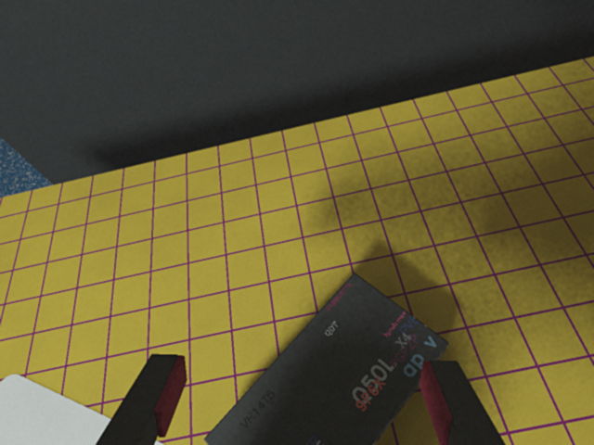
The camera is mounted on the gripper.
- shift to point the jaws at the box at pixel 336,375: Right 0.6 inches, down 1.2 inches.
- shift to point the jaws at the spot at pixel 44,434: Left 5.3 inches, down 3.1 inches.
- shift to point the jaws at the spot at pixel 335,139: Right 0.8 inches, up 2.0 inches.
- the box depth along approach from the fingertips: 1.3 inches.
